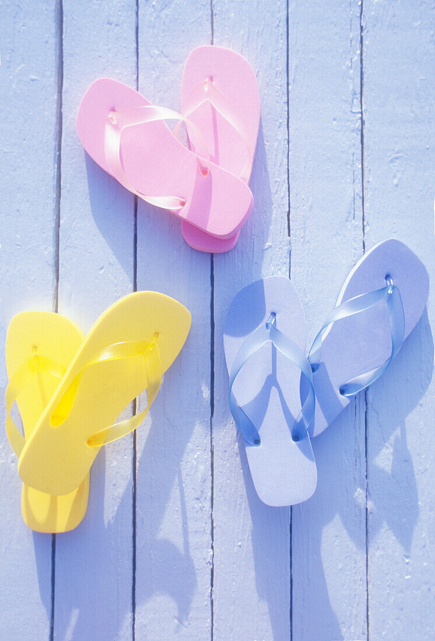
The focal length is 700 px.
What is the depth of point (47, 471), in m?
0.748
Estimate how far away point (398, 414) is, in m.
0.806
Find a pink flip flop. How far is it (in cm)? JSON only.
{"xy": [221, 120], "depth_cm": 79.0}
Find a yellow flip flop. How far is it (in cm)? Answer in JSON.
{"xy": [32, 394], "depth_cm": 77.2}
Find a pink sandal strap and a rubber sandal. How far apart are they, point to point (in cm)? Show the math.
Pink sandal strap: at (142, 119), depth ≈ 77.0 cm
Rubber sandal: at (272, 388), depth ≈ 78.7 cm
Gap in the image plane ≈ 33.3 cm
Depth gap = 78.7 - 77.0 = 1.7 cm
Total distance = sqrt(gap in the image plane^2 + depth gap^2) = sqrt(33.3^2 + 1.7^2) = 33.3 cm
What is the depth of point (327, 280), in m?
0.804
